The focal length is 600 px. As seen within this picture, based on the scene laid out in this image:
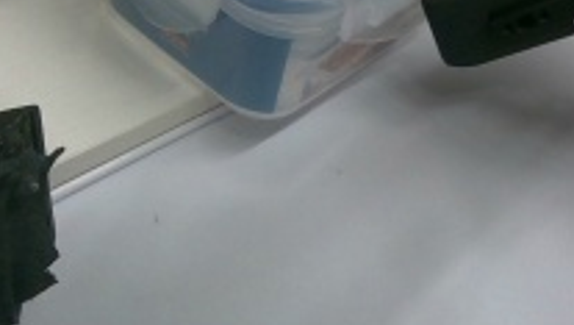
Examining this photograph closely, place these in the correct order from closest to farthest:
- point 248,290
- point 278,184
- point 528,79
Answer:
point 248,290 → point 278,184 → point 528,79

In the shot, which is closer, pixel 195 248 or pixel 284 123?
pixel 195 248

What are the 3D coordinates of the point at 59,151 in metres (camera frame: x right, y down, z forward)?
(-0.056, -0.003, 0.150)

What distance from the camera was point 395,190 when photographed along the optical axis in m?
0.196

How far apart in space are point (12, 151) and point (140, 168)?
103 millimetres

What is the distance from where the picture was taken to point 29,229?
0.269ft

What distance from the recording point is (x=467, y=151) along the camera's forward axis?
0.215 metres

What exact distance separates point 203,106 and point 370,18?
0.060 meters

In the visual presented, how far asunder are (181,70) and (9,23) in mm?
58

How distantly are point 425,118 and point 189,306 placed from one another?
0.372ft

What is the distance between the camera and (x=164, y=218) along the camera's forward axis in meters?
0.173

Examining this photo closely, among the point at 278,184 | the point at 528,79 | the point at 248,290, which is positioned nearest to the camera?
the point at 248,290

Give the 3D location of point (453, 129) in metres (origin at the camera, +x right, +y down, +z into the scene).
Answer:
(0.061, -0.012, 0.221)

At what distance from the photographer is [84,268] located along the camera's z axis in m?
0.158

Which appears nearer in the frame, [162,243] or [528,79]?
[162,243]

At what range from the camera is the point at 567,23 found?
16.7 cm

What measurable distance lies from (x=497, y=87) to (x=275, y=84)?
0.118 m

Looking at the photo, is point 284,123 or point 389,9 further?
point 284,123

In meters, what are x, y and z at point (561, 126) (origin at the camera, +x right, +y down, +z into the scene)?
(0.108, -0.014, 0.235)

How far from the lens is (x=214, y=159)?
19.0 centimetres

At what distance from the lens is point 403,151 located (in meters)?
0.209

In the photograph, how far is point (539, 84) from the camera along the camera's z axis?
0.249 metres

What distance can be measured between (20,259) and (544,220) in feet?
0.557
